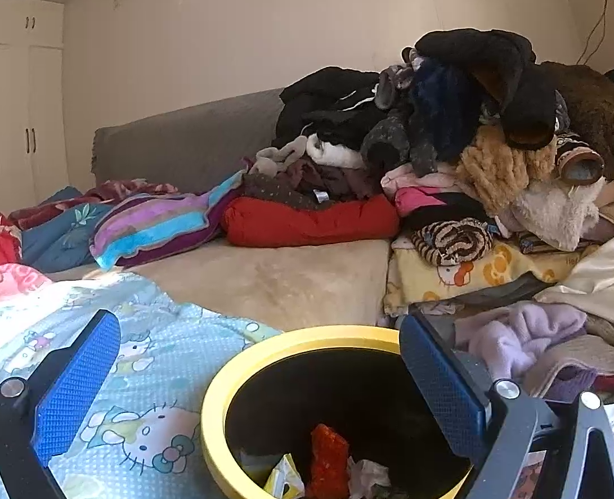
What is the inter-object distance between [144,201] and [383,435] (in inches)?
36.84

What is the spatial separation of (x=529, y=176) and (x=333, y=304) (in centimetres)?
57.3

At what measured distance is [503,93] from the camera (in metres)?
0.636

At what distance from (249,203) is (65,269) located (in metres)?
0.618

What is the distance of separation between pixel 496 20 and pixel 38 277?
2.125 m

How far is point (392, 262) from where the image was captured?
0.977m

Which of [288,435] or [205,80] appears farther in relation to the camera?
[205,80]

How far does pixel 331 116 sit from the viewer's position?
1.078 meters

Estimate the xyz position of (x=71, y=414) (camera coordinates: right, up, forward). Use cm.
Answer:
(-6.3, -4.8, 7.2)

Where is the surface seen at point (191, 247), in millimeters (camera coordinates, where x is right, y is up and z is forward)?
(-345, 2, 999)

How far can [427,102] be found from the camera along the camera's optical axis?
0.860 meters

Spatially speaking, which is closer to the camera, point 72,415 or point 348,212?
point 72,415

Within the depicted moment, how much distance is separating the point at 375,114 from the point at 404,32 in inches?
33.78

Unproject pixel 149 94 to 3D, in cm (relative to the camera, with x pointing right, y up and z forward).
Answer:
(-110.2, 110.1, 209.9)

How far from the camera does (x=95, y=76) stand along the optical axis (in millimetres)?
2250

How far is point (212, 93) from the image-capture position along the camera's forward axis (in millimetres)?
1934

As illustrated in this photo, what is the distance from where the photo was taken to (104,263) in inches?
30.36

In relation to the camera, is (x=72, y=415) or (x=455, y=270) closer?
(x=72, y=415)

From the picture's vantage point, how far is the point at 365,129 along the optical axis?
103.0 centimetres

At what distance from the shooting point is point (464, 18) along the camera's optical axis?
1.330 m

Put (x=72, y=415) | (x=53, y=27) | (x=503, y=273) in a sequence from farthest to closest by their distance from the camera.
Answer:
(x=53, y=27) → (x=503, y=273) → (x=72, y=415)

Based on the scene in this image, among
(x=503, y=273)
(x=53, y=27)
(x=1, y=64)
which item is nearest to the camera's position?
(x=503, y=273)

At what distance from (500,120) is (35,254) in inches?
52.53
